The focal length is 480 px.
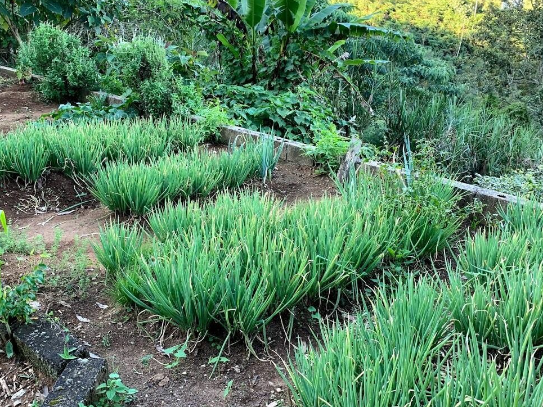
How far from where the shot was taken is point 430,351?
75.8 inches

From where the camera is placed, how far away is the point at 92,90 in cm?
671

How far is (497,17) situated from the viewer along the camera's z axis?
2238cm

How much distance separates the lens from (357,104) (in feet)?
27.7

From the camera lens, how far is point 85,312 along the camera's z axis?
8.47ft

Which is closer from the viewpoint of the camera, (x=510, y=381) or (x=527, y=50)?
(x=510, y=381)

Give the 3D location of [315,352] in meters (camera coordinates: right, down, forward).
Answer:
(0.20, 0.67, 2.13)

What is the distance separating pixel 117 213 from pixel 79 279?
994 mm

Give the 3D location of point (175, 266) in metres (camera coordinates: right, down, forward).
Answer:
(-0.48, 0.32, 2.39)

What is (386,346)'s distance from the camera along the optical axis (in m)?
1.85

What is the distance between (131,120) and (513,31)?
69.6 ft

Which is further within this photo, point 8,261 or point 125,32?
point 125,32

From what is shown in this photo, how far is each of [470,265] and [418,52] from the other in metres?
11.9

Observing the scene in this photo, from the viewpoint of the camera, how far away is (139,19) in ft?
30.5

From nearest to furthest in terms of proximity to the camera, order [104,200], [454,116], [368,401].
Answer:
[368,401]
[104,200]
[454,116]

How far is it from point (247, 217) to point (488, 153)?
5319 mm

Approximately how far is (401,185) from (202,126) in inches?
103

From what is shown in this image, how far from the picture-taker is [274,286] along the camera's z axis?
7.85 feet

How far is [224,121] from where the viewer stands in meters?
5.66

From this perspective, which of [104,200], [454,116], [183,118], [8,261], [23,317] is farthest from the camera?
[454,116]

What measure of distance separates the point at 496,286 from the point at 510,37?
2298 cm

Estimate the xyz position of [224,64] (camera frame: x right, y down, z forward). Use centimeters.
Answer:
(-79, -231, 796)
